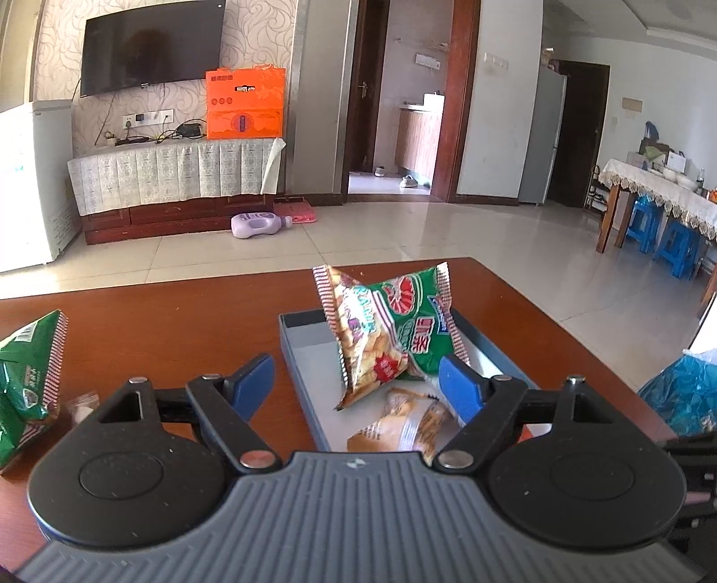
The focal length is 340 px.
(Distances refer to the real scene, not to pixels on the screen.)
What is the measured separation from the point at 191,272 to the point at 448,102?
235.4 cm

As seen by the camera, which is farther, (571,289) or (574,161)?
(574,161)

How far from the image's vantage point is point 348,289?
0.256 m

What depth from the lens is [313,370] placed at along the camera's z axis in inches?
11.11

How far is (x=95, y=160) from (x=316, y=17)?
155.8 centimetres

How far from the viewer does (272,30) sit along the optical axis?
162.5cm

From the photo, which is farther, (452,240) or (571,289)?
(452,240)

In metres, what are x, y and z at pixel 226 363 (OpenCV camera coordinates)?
(-0.124, 0.078, 0.285)

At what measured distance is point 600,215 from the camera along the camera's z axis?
3.477 m

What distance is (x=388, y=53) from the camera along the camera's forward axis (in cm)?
306.5

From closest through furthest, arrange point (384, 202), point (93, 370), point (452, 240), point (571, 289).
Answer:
point (93, 370) < point (571, 289) < point (452, 240) < point (384, 202)

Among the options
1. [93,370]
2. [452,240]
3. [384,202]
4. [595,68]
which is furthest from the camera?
[595,68]

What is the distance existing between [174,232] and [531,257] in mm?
2111

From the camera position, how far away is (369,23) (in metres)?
2.804

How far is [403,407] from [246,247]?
1510 mm

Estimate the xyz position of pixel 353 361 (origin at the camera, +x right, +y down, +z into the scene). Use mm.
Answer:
(-5, 61, 244)

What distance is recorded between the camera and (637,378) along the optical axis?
3.057 feet

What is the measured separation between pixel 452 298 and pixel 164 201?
1.662 m

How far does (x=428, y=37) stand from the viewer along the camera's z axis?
308.2cm

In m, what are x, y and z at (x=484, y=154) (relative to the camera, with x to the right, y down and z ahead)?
(1.088, -1.090, 2.655)

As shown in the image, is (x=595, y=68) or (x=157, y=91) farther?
(x=595, y=68)

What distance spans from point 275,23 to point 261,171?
41.04 inches

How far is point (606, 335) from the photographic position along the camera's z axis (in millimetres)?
1189
